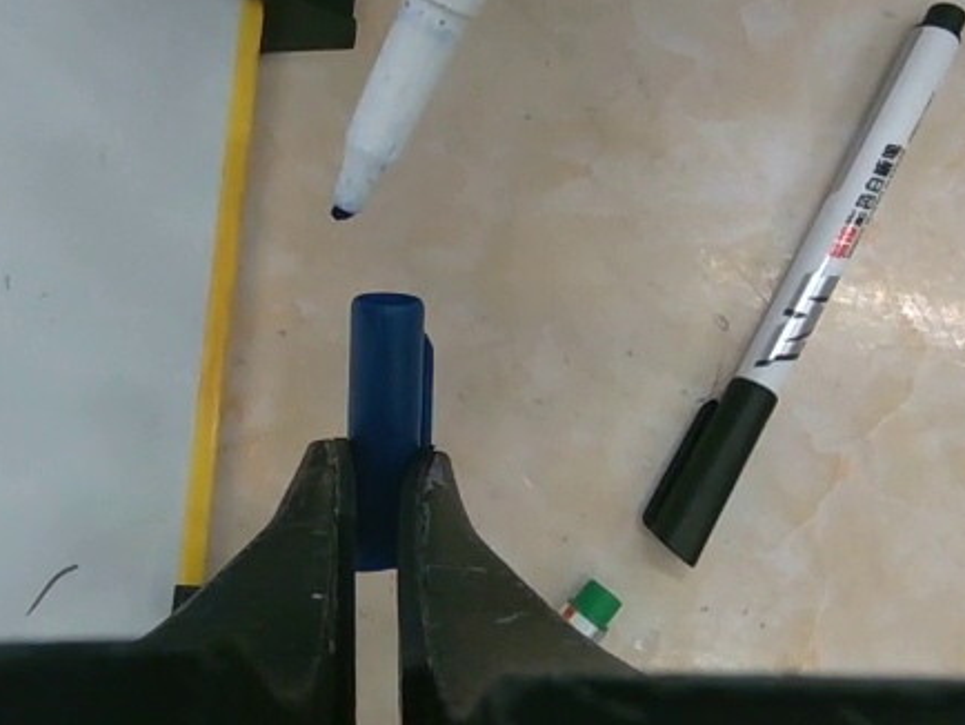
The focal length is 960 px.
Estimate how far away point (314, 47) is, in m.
0.26
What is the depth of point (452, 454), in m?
0.23
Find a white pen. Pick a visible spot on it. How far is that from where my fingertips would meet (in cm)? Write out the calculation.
Where the fingertips would meet: at (378, 476), depth ~ 14.9 cm
White pen: at (685, 505), depth ~ 20.5 cm
Ahead = object depth - fingertip depth = 20.5 - 14.9 = 5.6 cm
Right of the fingertips ~ 6.6 cm
Down from the fingertips ~ 1.4 cm
Distance = sqrt(ahead**2 + right**2 + down**2) = sqrt(5.6**2 + 6.6**2 + 1.4**2) = 8.8 cm
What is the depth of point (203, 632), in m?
0.08
